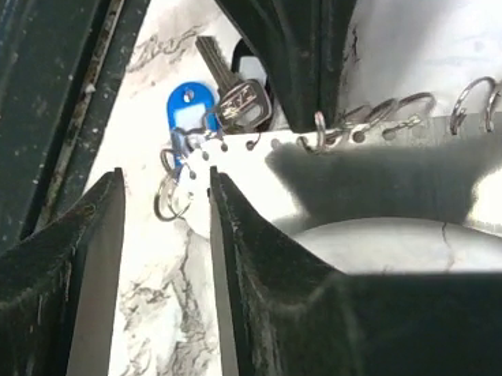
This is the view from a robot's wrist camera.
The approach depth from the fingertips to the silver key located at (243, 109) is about 2.4 inches.
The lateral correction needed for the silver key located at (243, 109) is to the right.
